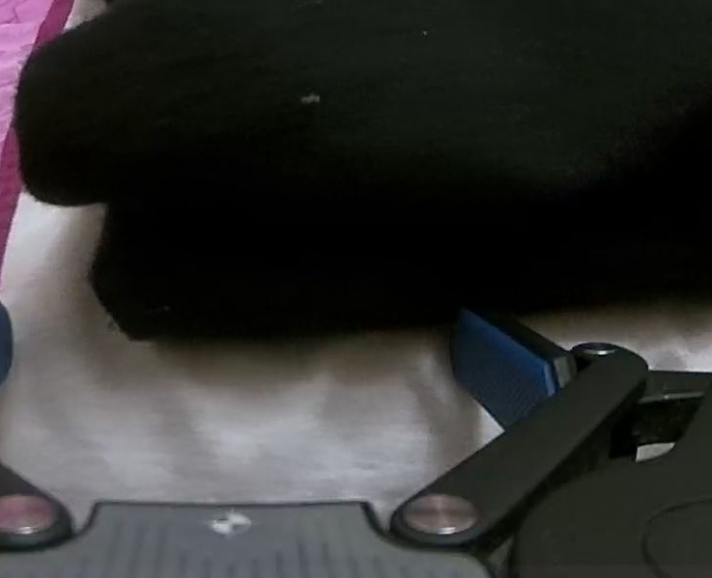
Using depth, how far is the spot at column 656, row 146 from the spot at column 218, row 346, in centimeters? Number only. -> 10.4
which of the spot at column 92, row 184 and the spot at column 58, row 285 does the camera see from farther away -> spot at column 58, row 285
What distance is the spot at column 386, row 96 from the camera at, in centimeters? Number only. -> 13.6
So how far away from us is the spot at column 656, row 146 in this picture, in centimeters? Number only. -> 14.7
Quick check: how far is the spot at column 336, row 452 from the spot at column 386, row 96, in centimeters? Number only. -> 7.1
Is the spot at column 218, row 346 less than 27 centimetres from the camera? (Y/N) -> Y.
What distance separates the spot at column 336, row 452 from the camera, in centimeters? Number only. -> 14.3
